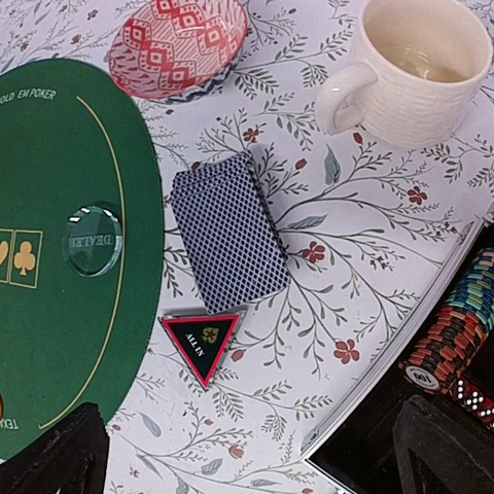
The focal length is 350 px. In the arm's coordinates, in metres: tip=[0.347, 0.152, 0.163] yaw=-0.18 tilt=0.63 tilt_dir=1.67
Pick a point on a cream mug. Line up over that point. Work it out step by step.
Cream mug: at (420, 62)
Spot straight below the gripper: (292, 350)
Error right in the picture ≈ 0.119 m
Error up in the picture ≈ 0.219 m
Picture right, in the arm's axes = (cos(yaw), sin(yaw)) = (cos(-0.18), sin(-0.18)) = (0.984, -0.179)
Picture up, in the arm's axes = (-sin(yaw), cos(yaw)) = (0.179, 0.984)
Move = error right · picture right + error up · picture up = 0.119 · (0.984, -0.179) + 0.219 · (0.179, 0.984) = (0.156, 0.194) m
Target = tip + move = (0.347, 0.152) + (0.156, 0.194) = (0.503, 0.346) m
Length of the move = √(0.156² + 0.194²) = 0.249 m
Lined up already (within 0.02 m)? 0.249 ≥ 0.02, so no
